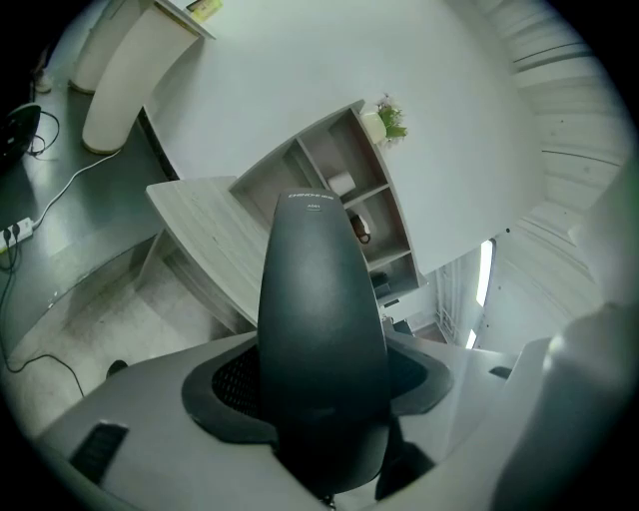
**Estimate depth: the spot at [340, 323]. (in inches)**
3.0

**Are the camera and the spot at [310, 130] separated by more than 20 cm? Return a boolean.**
true

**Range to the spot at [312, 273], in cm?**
9.1

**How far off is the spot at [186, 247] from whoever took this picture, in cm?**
29.5

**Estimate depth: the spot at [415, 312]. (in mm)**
4381

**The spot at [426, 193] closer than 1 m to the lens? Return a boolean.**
true

